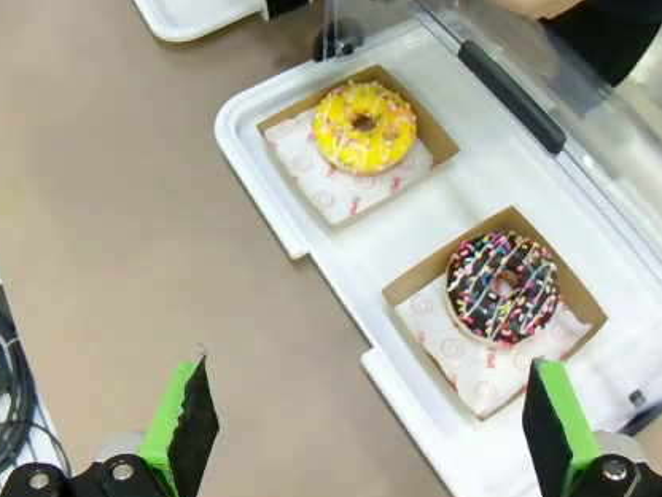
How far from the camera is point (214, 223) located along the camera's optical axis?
1.696 ft

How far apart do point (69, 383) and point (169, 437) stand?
40.6cm

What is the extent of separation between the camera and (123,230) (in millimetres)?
516

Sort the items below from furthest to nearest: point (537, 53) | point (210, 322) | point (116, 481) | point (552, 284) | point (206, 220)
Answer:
point (206, 220), point (210, 322), point (552, 284), point (537, 53), point (116, 481)

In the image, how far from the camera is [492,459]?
0.416 metres

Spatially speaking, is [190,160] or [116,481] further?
[190,160]

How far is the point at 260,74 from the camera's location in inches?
23.19

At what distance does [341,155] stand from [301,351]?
17.6 cm

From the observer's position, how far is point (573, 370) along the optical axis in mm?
448

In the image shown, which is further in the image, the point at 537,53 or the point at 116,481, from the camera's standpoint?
the point at 537,53

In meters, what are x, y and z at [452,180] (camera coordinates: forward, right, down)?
(0.526, 0.113, -0.063)

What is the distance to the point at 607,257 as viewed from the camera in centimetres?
49.2

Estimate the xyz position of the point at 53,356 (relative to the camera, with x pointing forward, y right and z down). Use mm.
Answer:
(466, -246, 97)

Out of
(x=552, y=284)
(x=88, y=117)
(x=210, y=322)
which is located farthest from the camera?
(x=88, y=117)

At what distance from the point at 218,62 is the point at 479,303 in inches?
14.87

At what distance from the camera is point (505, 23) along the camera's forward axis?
377 mm

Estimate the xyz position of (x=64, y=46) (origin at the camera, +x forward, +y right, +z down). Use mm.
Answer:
(620, -327, -239)

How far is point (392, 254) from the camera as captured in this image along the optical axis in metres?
0.495

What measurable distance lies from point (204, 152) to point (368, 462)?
0.325m

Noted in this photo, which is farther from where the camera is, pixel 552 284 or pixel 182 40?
pixel 182 40

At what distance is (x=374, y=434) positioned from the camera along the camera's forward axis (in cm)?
43.7

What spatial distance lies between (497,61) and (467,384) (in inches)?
9.75

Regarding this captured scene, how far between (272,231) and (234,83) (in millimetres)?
181
